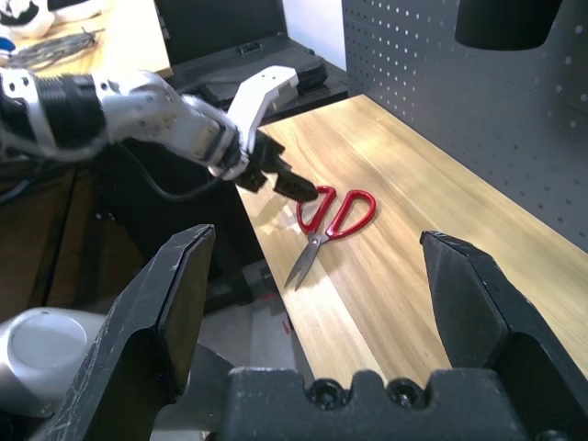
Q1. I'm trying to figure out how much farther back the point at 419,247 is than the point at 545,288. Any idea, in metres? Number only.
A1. 0.061

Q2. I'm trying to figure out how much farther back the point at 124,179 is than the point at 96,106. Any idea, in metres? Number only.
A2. 0.574

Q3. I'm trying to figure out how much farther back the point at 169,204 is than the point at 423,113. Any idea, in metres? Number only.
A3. 0.420

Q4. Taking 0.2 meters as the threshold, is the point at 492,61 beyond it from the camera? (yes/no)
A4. yes

